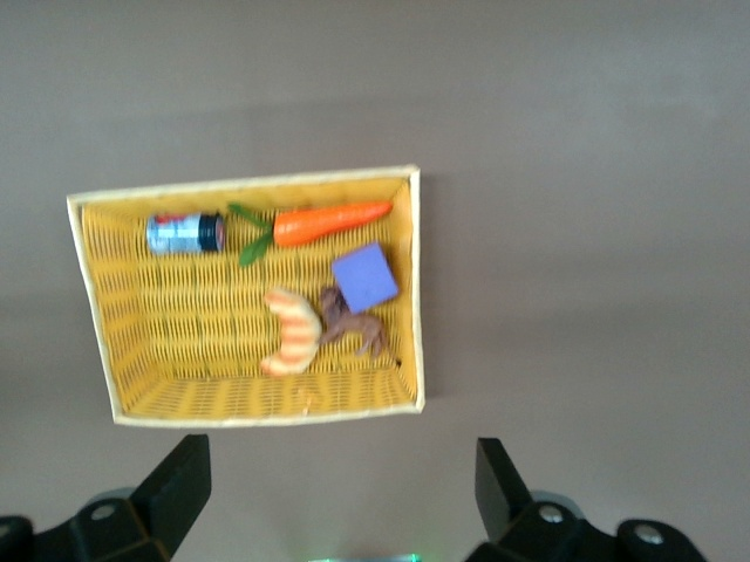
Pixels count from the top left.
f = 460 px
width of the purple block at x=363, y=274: 0.061 m
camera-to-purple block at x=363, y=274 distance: 0.520 m
